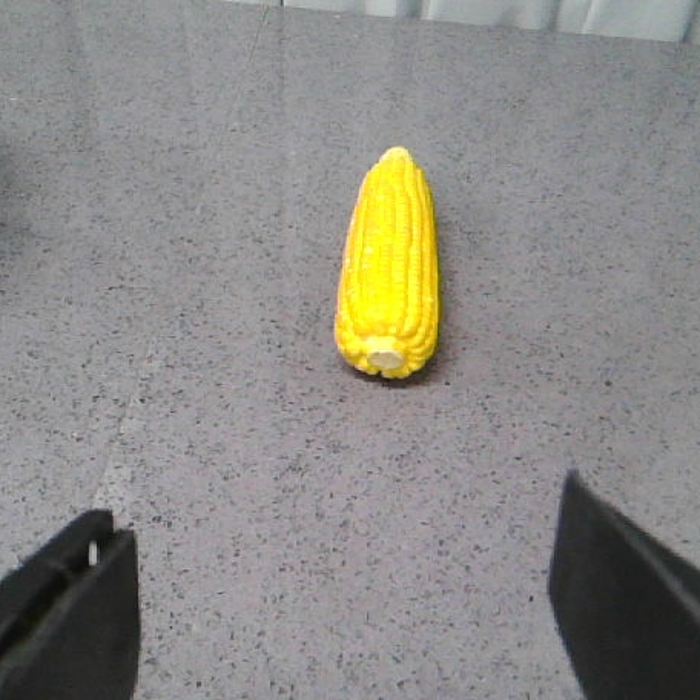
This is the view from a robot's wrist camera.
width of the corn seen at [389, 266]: 5 centimeters
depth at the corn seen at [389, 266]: 38 centimeters
